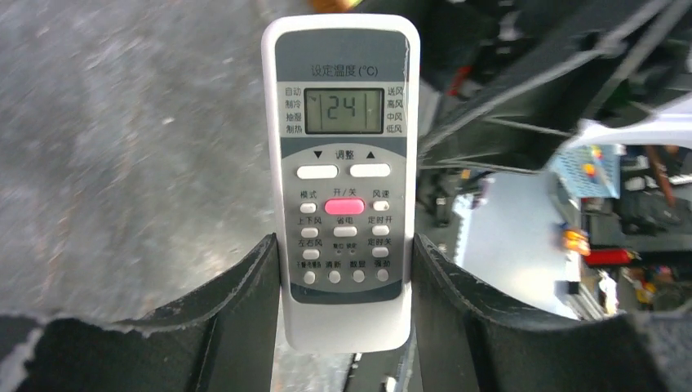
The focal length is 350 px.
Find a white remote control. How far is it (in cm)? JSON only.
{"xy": [339, 57], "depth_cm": 11.7}
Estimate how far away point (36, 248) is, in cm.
17.8
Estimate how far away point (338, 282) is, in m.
0.135
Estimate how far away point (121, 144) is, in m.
0.212
